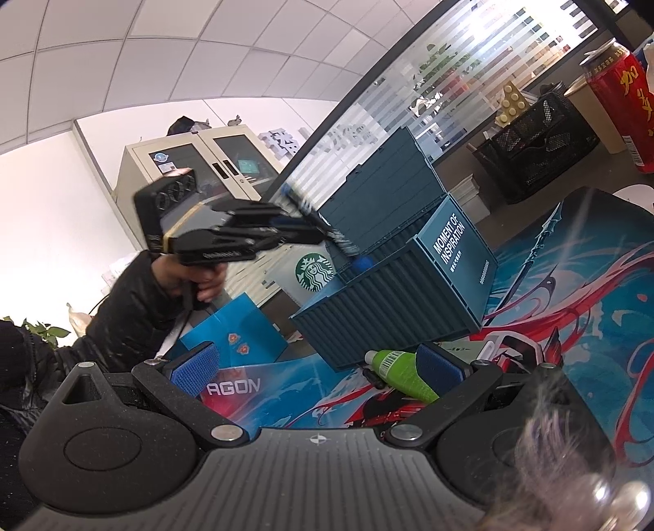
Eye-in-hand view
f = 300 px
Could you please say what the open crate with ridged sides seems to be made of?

The open crate seems to be made of plastic.

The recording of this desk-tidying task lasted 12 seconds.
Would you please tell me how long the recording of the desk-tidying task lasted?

The recording lasted 12 seconds.

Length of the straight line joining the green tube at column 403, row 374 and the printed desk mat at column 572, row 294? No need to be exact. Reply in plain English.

roughly 15cm

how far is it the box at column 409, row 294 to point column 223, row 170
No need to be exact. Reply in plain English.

Around 147cm, point to point.

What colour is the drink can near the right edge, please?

The drink can is red.

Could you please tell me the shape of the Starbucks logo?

The Starbucks logo is round.

